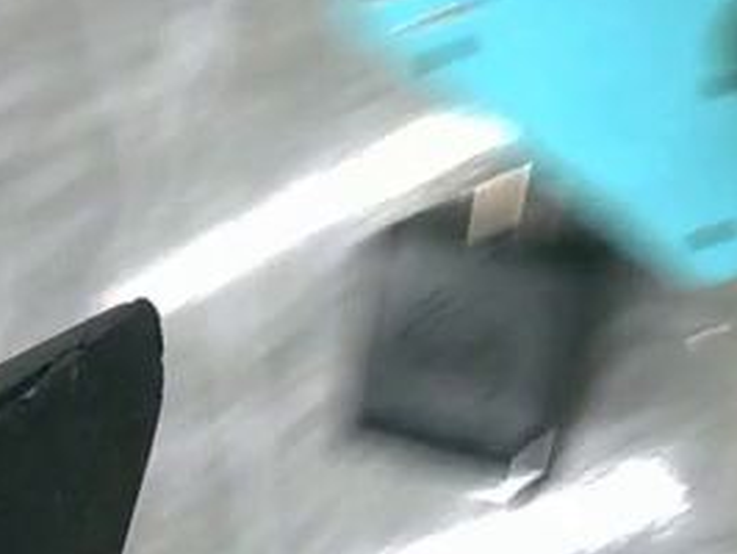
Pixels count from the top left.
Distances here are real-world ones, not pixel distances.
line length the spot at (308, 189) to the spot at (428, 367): 9 centimeters
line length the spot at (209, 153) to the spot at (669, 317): 16 centimeters
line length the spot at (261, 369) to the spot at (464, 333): 11 centimeters
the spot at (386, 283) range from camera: 29 centimeters
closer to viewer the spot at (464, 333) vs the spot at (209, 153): the spot at (464, 333)
